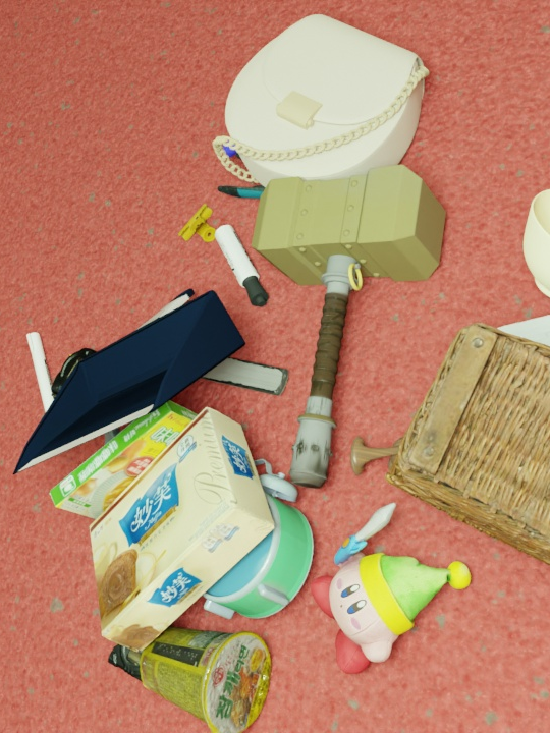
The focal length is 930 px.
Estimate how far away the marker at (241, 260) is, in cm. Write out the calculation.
Edges: (220, 226), (263, 306)
Actual span across the view ≈ 11.0 cm
Span in the image = √((263 − 220)² + (306 − 226)²) = 91 px
Distance = focal length × actual span / span in the image = 930 × 11.0 / 91 = 112.4 cm
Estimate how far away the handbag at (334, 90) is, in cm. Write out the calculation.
Edges: (226, 99), (421, 99)
Actual span across the view ≈ 22.6 cm
Span in the image = 421 − 226 = 195 px
Distance = focal length × actual span / span in the image = 930 × 22.6 / 195 = 107.8 cm
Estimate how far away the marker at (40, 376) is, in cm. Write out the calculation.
Edges: (32, 331), (50, 406)
Actual span across the view ≈ 10.2 cm
Span in the image = √((50 − 32)² + (406 − 331)²) = 77 px
Distance = focal length × actual span / span in the image = 930 × 10.2 / 77 = 123.2 cm
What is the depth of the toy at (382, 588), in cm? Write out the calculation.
Edges: (340, 669), (460, 562)
Actual span across the view ≈ 15.1 cm
Span in the image = √((460 − 340)² + (669 − 562)²) = 161 px
Distance = focal length × actual span / span in the image = 930 × 15.1 / 161 = 87.2 cm
